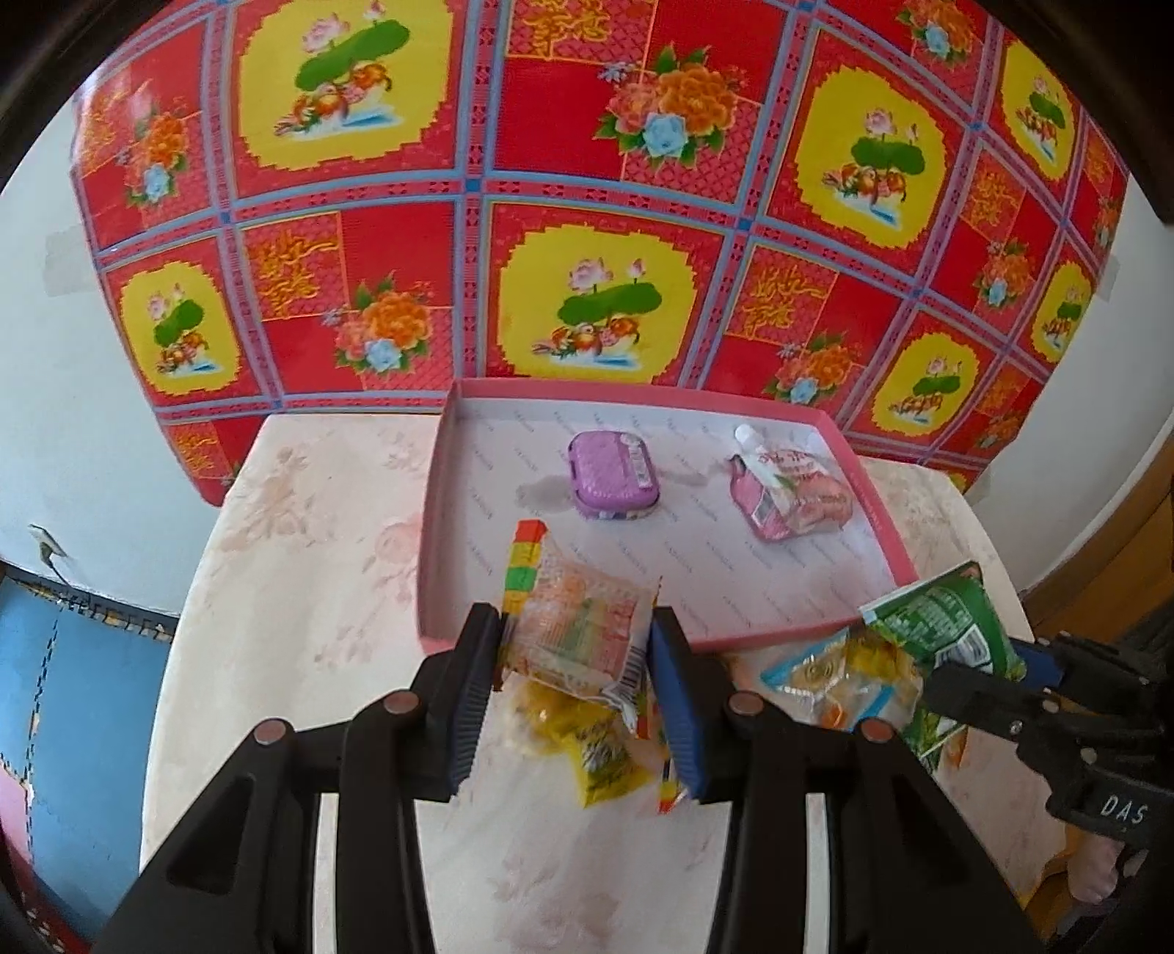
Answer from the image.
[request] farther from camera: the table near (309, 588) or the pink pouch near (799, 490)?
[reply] the pink pouch
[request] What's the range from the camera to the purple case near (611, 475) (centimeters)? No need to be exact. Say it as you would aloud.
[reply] twenty-five centimetres
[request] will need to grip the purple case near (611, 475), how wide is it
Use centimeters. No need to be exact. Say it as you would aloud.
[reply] five centimetres
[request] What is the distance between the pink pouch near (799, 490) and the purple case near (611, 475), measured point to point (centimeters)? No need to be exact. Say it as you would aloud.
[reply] twelve centimetres
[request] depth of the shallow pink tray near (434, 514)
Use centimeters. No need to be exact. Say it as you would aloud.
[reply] twenty-two centimetres
